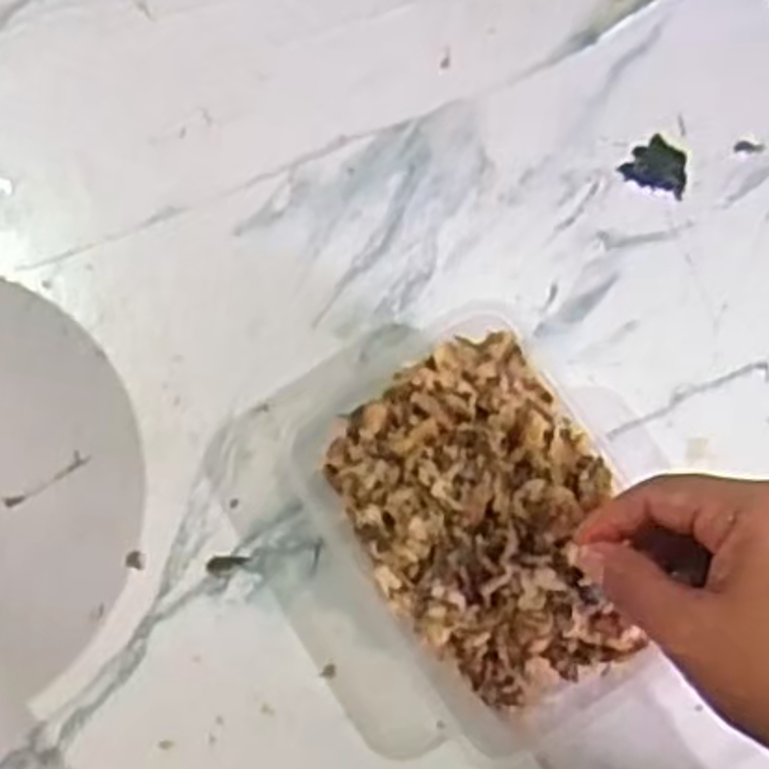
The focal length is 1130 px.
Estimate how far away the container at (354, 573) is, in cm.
47.9
